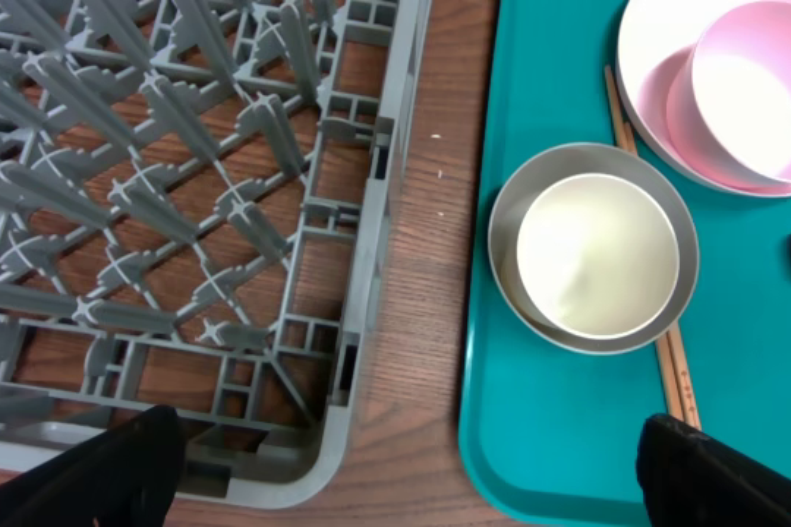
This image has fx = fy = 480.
1. What 3D move, in the hand's own frame, puts the fingertips on the grey dish rack at (68, 46) in cm?
left by 21.2, up by 6.6 and forward by 24.8
2. What's the sideways correction so the jaws line up with the small plate at (664, 24) in cm?
right by 17.9
3. Distance, please: fingertips to the teal tray at (781, 335). Measure in cm. Leave out the unit.
32.7
4. Is the small plate at (664, 24) still farther away than 19 cm along the line the tool tip is pointing? (yes/no)
Yes
